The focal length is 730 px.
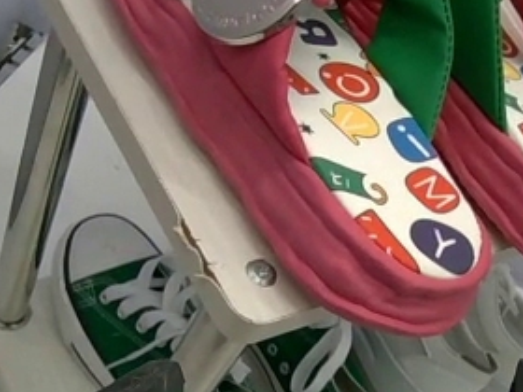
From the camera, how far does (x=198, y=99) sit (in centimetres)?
28.7

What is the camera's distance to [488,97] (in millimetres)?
324

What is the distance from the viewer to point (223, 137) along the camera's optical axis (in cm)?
27.9

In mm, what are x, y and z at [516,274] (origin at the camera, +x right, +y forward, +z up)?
(313, 864, -96)

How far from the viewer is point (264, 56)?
255mm

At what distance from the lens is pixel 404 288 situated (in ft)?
0.785

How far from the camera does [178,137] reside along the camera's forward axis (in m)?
0.291

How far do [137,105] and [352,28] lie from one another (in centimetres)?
10.4

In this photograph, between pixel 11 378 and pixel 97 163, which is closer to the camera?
pixel 11 378

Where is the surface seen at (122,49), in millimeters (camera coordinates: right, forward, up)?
(-54, 312, 57)

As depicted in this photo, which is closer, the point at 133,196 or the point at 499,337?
the point at 499,337

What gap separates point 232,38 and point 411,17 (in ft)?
0.308

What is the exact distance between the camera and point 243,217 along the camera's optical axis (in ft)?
0.904

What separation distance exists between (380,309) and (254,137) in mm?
76

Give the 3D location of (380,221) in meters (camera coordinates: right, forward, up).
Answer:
(0.041, 0.249, -0.009)

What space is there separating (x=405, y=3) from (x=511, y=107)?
7.0 cm

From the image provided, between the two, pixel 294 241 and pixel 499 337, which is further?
pixel 499 337

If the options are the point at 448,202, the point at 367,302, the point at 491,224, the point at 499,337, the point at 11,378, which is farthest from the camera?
the point at 499,337

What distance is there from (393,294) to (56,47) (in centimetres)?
20.3

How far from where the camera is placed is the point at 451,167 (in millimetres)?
345

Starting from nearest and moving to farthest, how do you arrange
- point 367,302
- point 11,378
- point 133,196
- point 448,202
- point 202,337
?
point 367,302 < point 448,202 < point 202,337 < point 11,378 < point 133,196

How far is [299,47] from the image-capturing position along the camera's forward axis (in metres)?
0.308

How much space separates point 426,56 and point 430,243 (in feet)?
0.300
